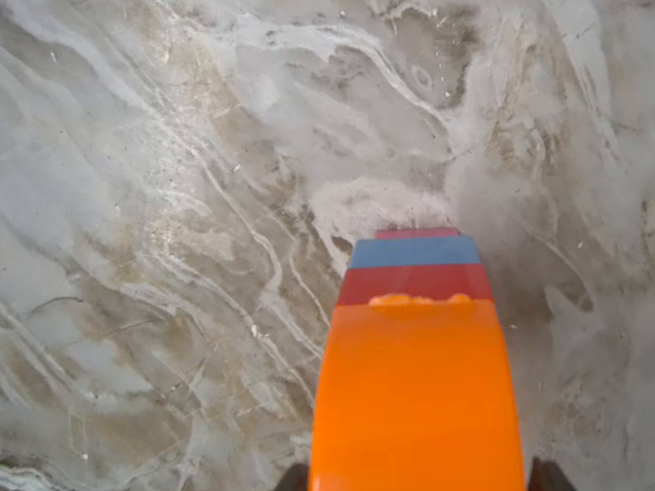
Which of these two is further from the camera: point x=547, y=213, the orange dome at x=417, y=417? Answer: point x=547, y=213
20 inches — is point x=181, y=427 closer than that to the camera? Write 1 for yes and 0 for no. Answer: 1
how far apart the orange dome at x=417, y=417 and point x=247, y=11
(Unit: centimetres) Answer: About 14.7 centimetres, straight-line.
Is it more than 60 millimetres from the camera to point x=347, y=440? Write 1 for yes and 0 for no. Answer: 1
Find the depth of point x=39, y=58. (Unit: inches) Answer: 7.9 inches, roughly.
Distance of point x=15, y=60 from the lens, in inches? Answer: Roughly 8.0 inches from the viewpoint.
